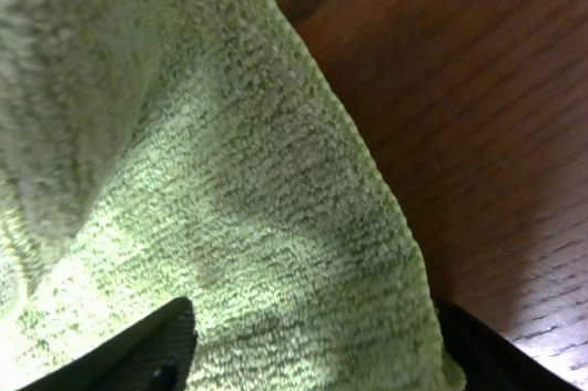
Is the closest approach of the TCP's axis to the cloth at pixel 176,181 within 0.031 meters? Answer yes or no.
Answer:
No
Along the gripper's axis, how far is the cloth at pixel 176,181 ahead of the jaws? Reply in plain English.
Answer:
0.019 meters or so.
